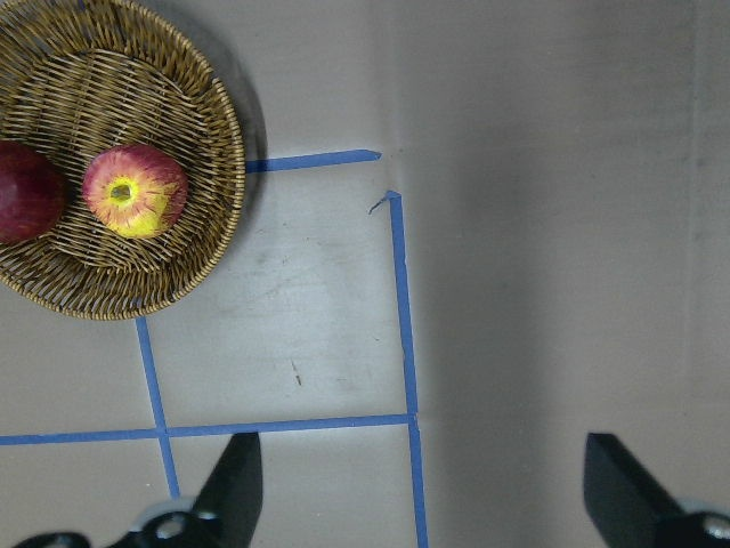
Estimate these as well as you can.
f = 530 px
Can you tell me whether the spot at (384,489) or the spot at (213,208) is closer to the camera?
(a) the spot at (384,489) (b) the spot at (213,208)

(b)

From this vantage point, how far off is the spot at (691,94)?
(a) 16in (b) 7in

(a)

i need the depth for the spot at (116,238)
(a) 18in (b) 10in

(a)

If I'm looking through this camera, how far away is the spot at (570,369)?
(a) 6in (b) 18in (c) 10in (d) 3in

(b)

Depth to the spot at (203,528), please.
(a) 4in (b) 9in

(a)

